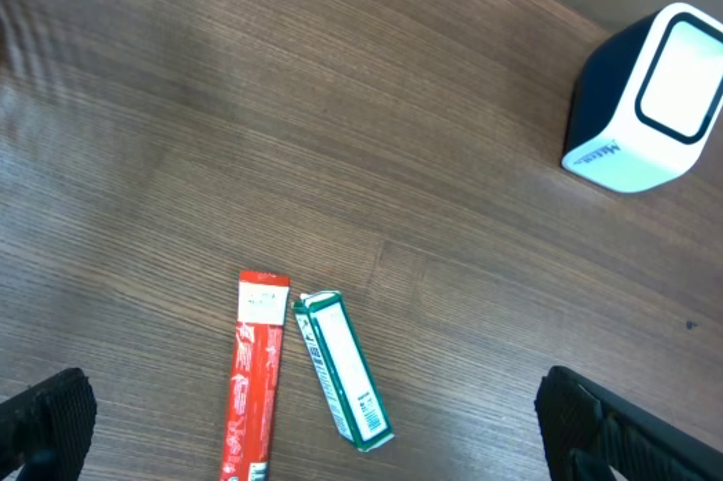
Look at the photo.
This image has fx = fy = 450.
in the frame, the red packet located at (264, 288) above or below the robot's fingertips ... above
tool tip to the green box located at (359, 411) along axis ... 12.3 cm
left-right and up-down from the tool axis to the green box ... right by 2.5 cm, down by 14.1 cm
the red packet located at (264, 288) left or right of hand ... left
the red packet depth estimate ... 28.9 cm
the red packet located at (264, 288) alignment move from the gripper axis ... left by 3.4 cm, down by 8.7 cm
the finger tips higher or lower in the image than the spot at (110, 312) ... lower
